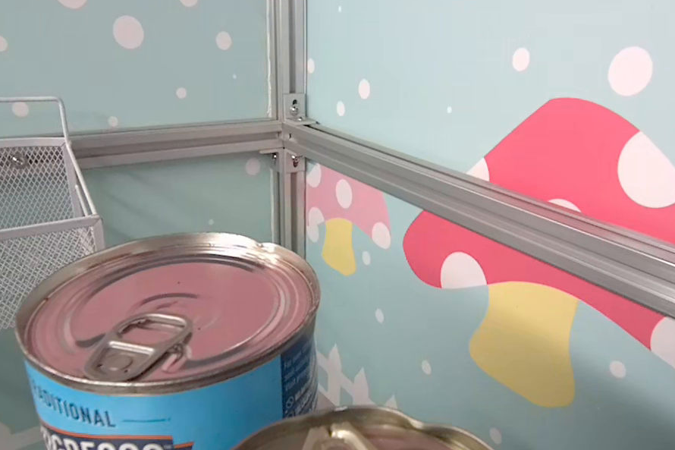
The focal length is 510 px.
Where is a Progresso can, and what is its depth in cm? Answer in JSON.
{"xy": [164, 335], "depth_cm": 13.9}
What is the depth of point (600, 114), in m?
0.34
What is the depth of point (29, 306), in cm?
14.6
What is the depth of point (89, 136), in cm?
50.8
